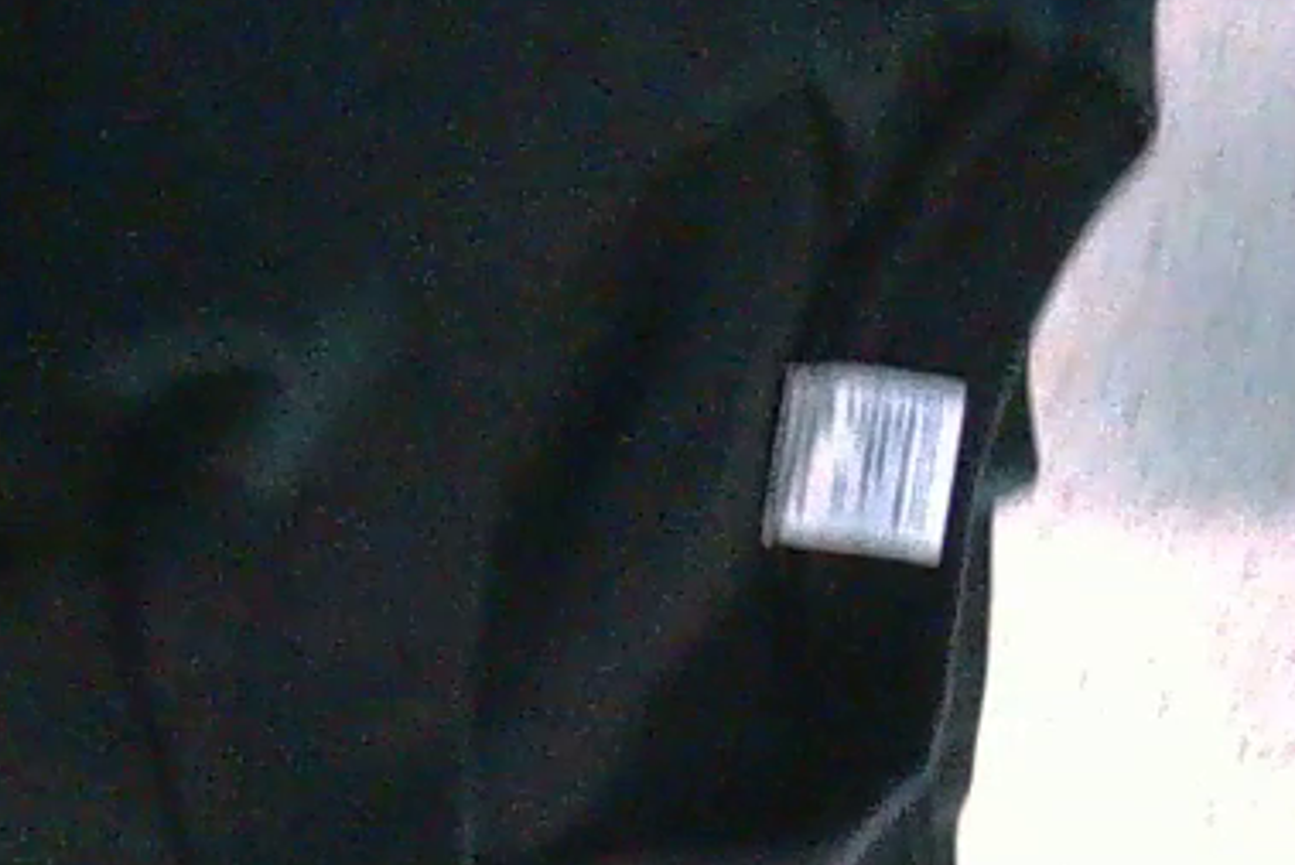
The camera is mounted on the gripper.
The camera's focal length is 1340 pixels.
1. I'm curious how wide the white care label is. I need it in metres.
0.027 m
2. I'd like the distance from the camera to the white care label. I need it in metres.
0.202 m
